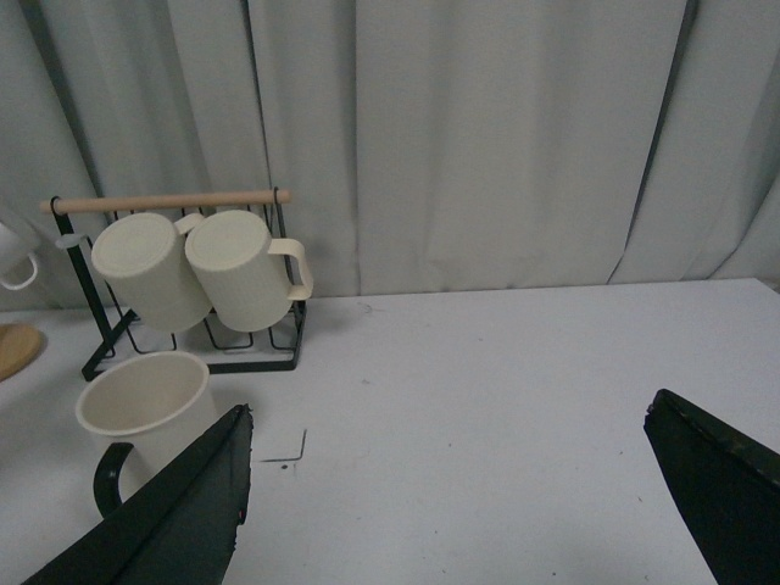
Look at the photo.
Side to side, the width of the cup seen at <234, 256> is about 9 cm.
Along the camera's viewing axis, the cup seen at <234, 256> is 43 cm out.
